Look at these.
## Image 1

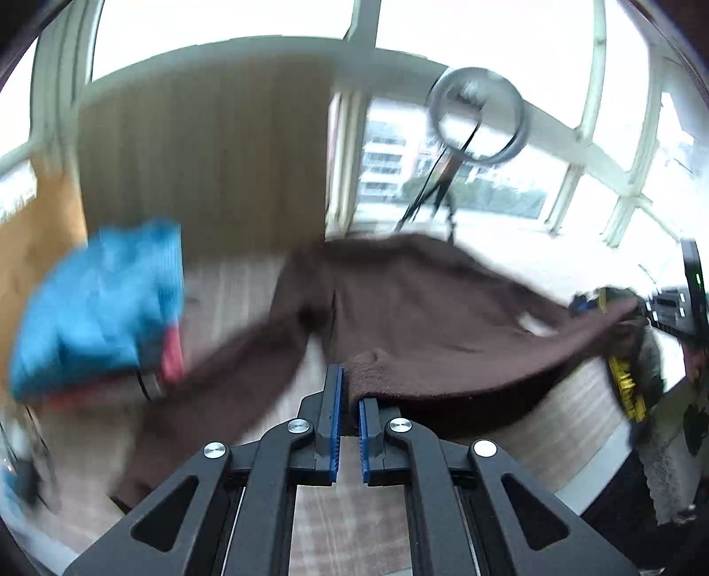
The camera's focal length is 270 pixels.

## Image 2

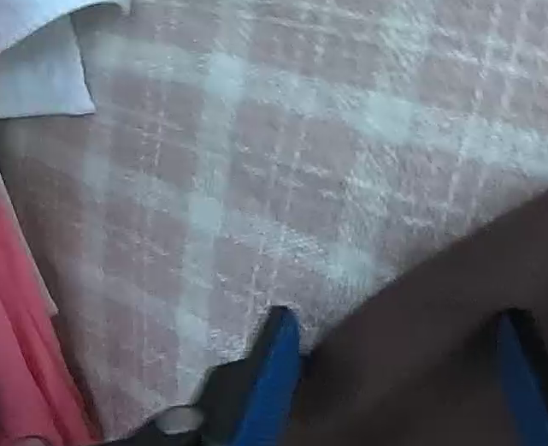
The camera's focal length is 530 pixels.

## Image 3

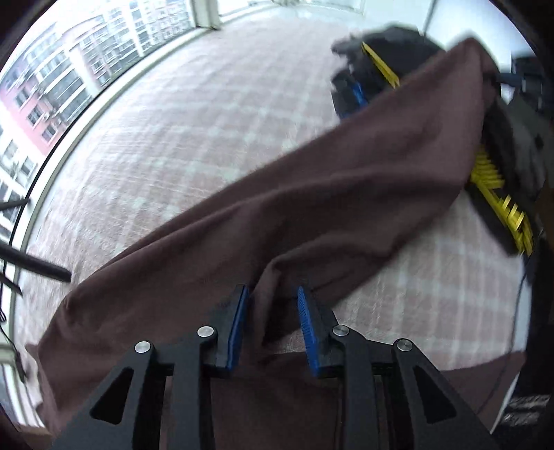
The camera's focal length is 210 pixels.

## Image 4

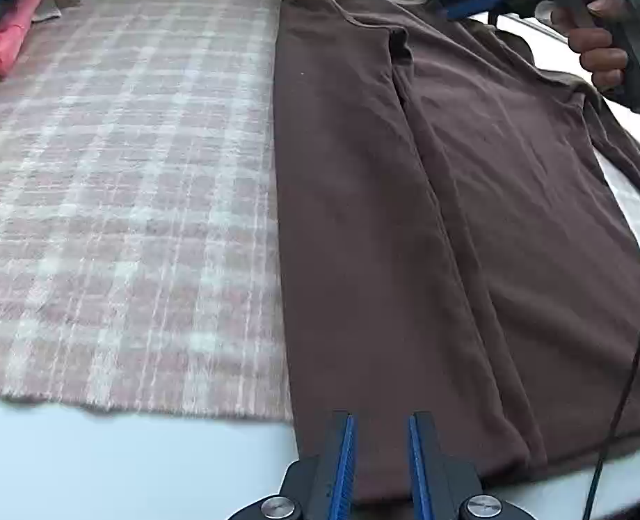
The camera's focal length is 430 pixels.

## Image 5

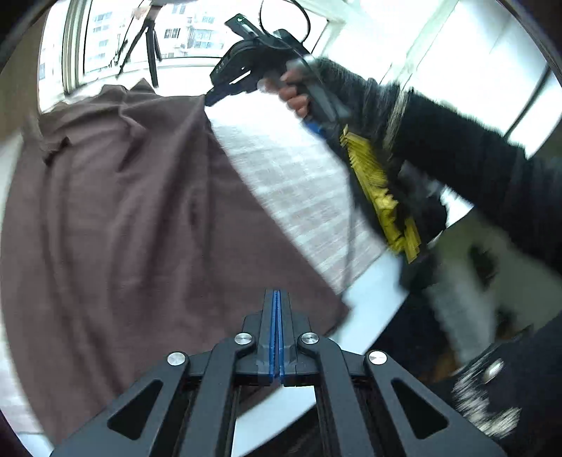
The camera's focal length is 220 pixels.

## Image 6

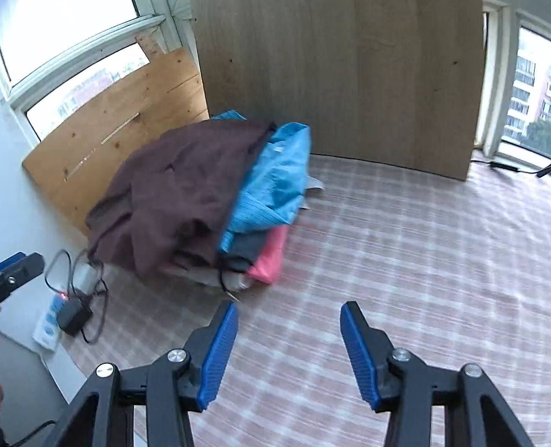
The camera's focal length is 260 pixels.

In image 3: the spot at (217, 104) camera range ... 8.4 in
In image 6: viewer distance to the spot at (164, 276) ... 15.4 in
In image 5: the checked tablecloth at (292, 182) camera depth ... 11.3 in
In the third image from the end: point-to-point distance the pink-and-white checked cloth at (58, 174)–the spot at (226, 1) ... 11.2 in
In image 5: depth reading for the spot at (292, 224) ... 9.7 in
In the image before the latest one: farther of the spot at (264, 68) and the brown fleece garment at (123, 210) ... The spot at (264, 68)
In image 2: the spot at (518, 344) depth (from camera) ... 3.8 in
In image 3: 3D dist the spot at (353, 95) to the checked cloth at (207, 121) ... 6.4 in
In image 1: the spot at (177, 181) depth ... 14.9 in
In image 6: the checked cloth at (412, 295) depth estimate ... 11.0 in
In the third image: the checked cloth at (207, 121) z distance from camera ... 7.9 in
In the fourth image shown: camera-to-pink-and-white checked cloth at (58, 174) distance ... 9.1 in
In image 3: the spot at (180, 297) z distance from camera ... 4.9 in
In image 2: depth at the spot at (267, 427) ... 3.8 in
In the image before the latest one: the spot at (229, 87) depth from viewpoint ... 10.3 in
